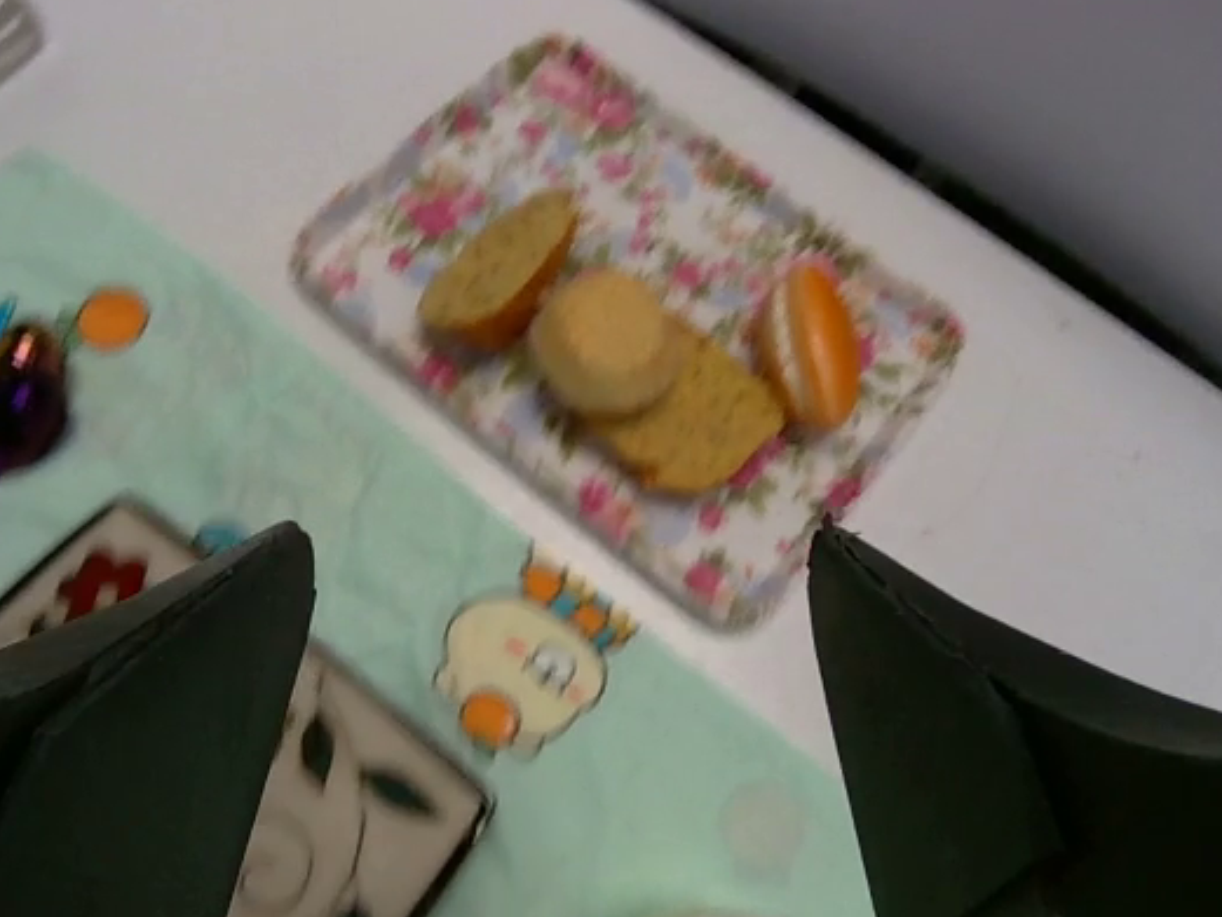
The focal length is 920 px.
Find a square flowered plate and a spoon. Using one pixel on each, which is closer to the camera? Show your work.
Square flowered plate: pixel (679, 209), depth ≈ 50.0 cm
Spoon: pixel (17, 430), depth ≈ 39.6 cm
Comparison: 39.6 < 50.0
Closer to the camera: spoon
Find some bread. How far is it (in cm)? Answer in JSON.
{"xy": [481, 301], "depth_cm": 42.1}
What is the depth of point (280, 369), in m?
0.442
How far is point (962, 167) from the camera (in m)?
0.523
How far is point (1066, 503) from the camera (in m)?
0.463
